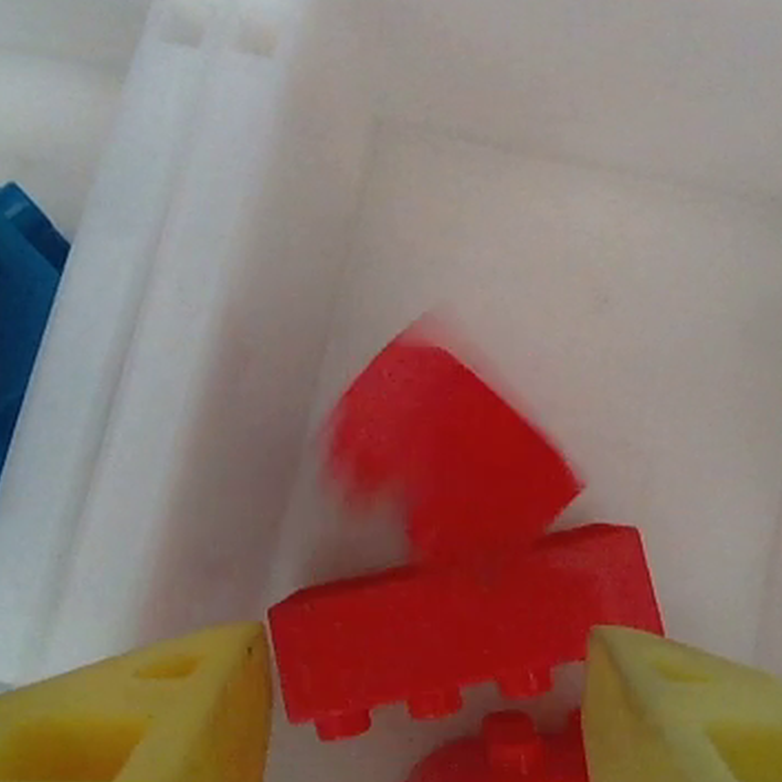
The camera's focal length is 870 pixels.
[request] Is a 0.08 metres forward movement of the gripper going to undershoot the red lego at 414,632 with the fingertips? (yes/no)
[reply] No.
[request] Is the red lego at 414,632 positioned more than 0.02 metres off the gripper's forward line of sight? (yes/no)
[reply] Yes.
